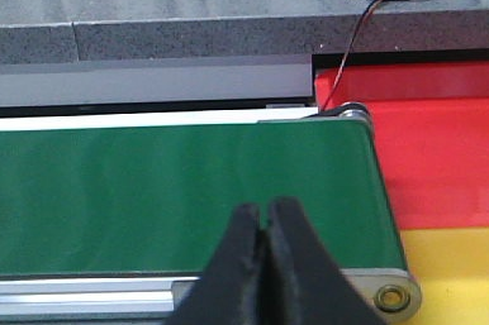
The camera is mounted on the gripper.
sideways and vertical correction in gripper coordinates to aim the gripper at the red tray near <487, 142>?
Right 181 mm / down 158 mm.
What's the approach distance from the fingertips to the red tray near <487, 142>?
Approximately 368 mm.
